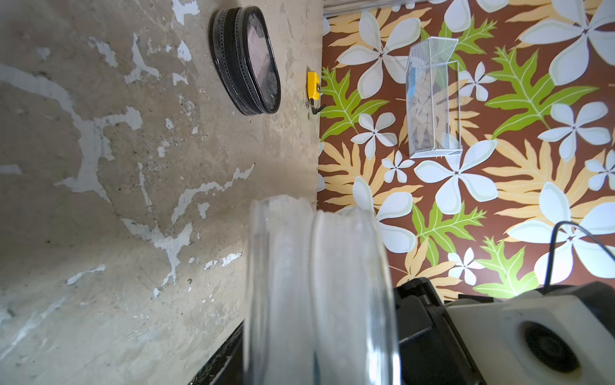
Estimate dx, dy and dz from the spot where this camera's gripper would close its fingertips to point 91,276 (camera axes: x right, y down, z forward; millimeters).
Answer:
(-125, -4, 30)

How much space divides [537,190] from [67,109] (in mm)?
905

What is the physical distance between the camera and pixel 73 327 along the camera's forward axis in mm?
118

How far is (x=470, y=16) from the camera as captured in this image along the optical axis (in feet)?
2.07

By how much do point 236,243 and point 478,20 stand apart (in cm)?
86.6

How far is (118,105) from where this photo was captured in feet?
0.44

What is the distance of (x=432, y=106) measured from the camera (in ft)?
2.10

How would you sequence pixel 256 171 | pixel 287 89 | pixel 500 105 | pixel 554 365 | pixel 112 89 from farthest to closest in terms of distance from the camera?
pixel 500 105 > pixel 287 89 > pixel 256 171 > pixel 112 89 > pixel 554 365

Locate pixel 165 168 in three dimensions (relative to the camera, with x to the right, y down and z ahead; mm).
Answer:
(-110, -16, 169)

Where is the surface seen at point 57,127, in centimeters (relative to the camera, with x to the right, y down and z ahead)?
(-12.5, -3.0, 10.9)

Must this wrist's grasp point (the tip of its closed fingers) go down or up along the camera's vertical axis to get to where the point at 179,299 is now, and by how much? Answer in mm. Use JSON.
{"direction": "down", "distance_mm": 39}

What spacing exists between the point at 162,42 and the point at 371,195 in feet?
2.17

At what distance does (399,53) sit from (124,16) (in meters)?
0.75

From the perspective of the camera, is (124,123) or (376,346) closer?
(376,346)

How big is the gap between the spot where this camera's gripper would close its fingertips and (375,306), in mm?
45

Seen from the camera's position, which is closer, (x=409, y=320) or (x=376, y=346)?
(x=376, y=346)

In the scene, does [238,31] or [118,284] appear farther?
[238,31]

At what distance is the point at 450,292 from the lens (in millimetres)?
663

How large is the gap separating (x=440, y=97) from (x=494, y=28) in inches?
8.62

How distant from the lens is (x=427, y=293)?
0.561ft

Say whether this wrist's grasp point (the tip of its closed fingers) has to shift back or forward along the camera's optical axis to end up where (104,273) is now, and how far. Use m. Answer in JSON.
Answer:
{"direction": "forward", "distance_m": 0.037}

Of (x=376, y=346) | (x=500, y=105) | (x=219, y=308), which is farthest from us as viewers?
(x=500, y=105)

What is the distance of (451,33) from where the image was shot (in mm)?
645

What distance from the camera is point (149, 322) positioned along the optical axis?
0.16 m

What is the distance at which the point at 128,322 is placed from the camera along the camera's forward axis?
147mm

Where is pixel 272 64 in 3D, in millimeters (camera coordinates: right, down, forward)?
(-42, -149, 273)
